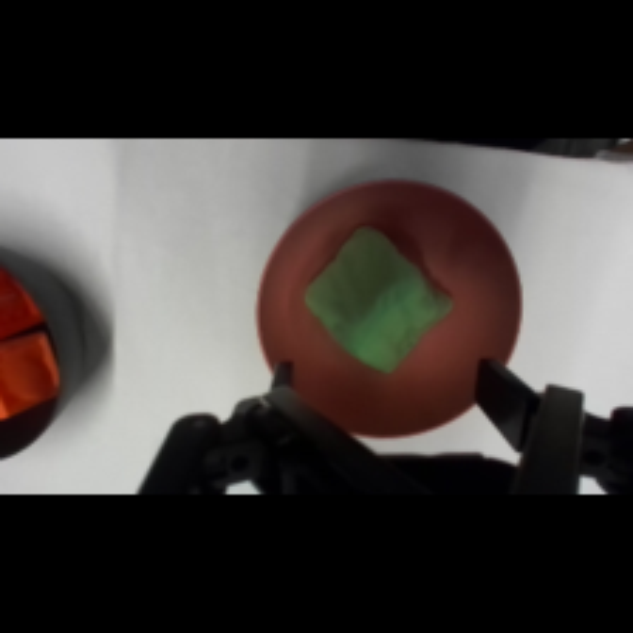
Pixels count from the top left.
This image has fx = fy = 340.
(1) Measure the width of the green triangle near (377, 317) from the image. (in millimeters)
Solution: about 91 mm
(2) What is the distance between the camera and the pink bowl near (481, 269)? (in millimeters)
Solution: about 243 mm
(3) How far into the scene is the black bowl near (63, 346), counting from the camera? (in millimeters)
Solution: about 246 mm
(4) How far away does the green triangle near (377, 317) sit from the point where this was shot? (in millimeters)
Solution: about 240 mm
